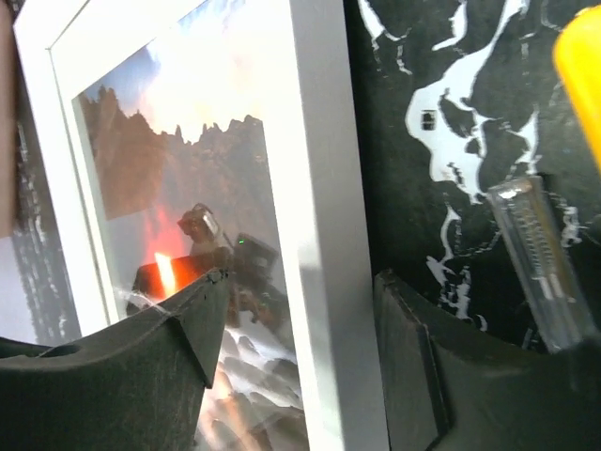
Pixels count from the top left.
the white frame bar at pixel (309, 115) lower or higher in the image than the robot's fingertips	higher
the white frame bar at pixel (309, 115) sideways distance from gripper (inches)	0.2 right
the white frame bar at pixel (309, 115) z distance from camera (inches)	5.1
